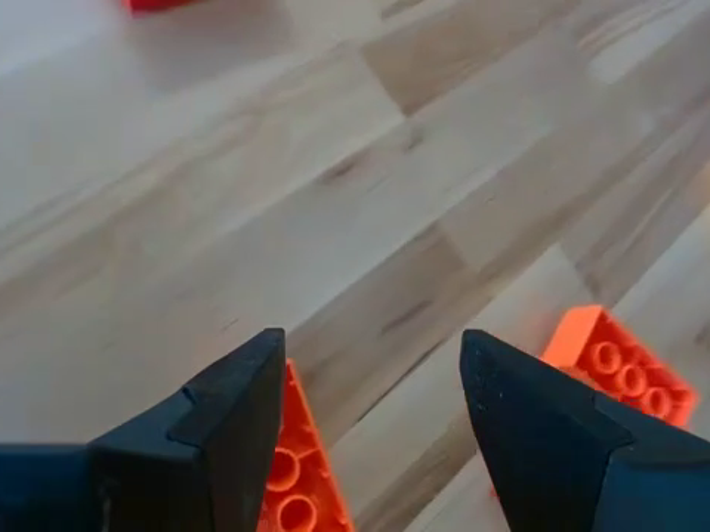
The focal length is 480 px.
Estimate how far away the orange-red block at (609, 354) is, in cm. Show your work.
True span ≈ 6.9 cm
Endpoints: (559, 327), (697, 401)
Span in the image = sqrt((697 - 559)^2 + (401 - 327)^2) = 157 px
Depth = focal length * true span / span in the image = 480 * 6.9 / 157 = 21.1 cm
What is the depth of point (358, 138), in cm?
20.6
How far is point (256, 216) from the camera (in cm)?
18.8
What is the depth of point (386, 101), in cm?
21.3
